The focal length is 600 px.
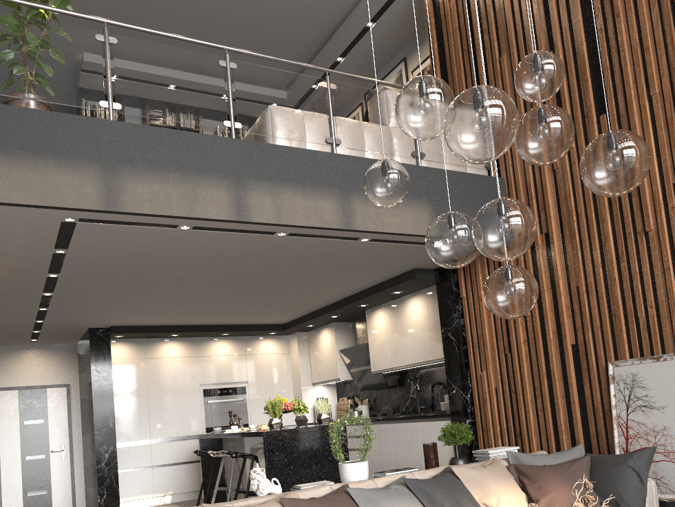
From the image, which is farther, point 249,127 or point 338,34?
point 338,34

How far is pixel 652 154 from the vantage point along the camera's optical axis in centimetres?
443

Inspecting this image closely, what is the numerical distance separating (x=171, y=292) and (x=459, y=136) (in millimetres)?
4794

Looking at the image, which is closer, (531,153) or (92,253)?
(531,153)

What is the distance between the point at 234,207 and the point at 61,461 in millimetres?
6107

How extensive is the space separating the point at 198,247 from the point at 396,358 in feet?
10.6

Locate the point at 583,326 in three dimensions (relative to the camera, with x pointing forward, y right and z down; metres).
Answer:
(4.81, 1.98, 0.59)

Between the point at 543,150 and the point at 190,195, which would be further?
the point at 190,195

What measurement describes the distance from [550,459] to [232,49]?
12.4ft

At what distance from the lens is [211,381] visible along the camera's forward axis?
8614 mm

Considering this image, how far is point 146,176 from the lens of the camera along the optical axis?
13.3 feet

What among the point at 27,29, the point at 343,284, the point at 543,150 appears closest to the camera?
the point at 543,150

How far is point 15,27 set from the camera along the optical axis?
157 inches

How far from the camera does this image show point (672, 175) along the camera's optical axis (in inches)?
169

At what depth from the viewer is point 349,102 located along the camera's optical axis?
16.9 feet

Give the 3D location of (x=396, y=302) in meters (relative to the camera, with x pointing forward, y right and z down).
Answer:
(7.21, 0.71, 0.59)

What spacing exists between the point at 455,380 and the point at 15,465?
627 centimetres

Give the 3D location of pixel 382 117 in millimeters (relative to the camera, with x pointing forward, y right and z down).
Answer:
(5270, 372, -1109)

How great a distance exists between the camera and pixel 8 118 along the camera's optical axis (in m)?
3.73

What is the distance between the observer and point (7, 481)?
790 cm

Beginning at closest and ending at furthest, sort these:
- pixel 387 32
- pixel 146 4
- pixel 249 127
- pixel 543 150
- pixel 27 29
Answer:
pixel 543 150, pixel 27 29, pixel 249 127, pixel 146 4, pixel 387 32

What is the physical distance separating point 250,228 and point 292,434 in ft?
7.50

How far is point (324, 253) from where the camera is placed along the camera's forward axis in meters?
5.32
